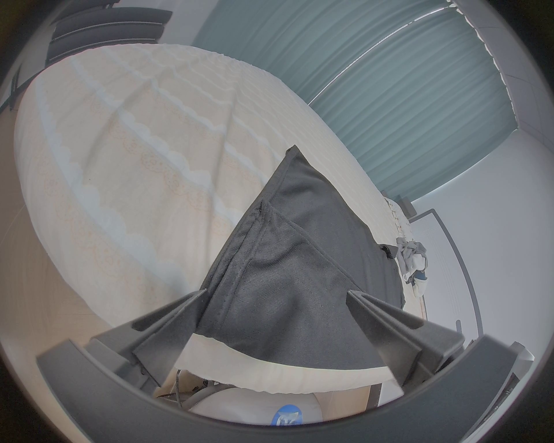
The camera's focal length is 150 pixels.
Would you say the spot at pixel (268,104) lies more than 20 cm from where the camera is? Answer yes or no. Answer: Yes
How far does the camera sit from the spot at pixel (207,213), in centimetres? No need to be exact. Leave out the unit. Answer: 12
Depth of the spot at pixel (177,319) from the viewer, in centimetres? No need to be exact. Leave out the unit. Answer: 6
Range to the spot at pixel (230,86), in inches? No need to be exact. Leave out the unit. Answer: 10
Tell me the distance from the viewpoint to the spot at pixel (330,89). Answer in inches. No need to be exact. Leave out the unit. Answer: 43
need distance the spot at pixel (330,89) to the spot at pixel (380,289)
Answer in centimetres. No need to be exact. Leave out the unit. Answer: 167
